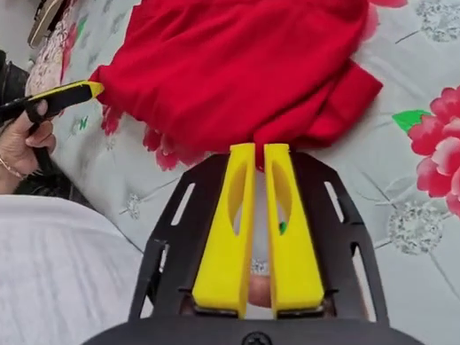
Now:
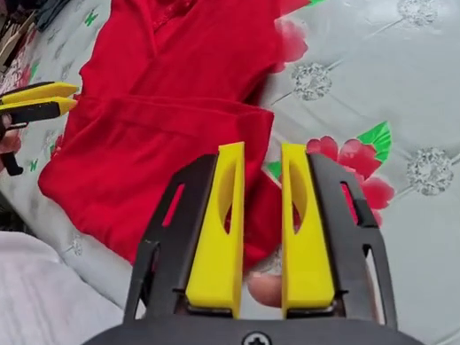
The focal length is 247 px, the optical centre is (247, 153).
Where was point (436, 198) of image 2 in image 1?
out of view
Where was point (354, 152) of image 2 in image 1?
out of view
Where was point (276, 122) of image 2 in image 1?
[402, 64]
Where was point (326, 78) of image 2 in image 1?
[456, 19]
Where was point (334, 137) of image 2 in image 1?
out of view
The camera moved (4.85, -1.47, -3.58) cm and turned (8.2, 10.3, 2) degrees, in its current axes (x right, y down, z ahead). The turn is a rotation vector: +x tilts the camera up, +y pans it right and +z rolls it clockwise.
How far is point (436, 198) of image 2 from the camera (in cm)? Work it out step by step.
In image 1: out of view, so can't triangulate
Estimated depth ~ 13.6 cm
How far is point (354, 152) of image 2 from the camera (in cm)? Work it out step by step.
In image 1: out of view, so can't triangulate
Estimated depth ~ 16.5 cm
